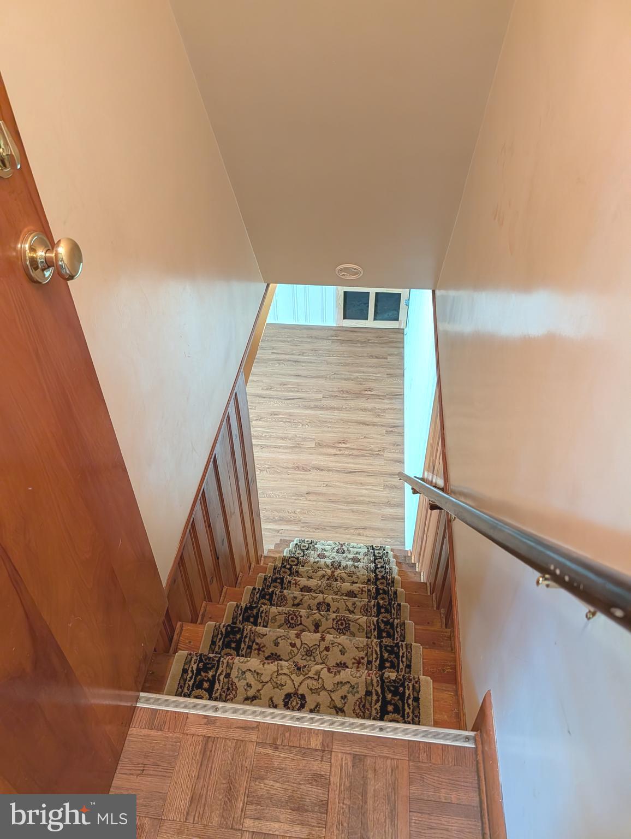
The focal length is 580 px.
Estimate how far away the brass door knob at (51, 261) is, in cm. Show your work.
Edges: (20, 257), (83, 257)
Actual span ≈ 8.3 cm
Span in pixels = 83 - 20 = 63 px
Depth = focal length * actual span / span in pixels = 580 * 8.3 / 63 = 76.4 cm
